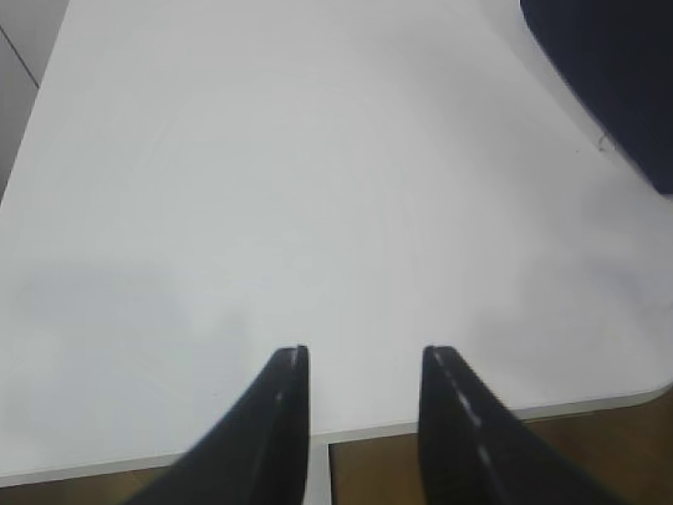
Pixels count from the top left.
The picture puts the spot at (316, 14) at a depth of fifty-six centimetres.
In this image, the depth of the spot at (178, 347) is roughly thirty-eight centimetres.
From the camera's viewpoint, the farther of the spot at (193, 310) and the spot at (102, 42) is the spot at (102, 42).
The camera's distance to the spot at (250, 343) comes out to thirty-seven centimetres.
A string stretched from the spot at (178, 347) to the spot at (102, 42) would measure thirty-four centimetres.
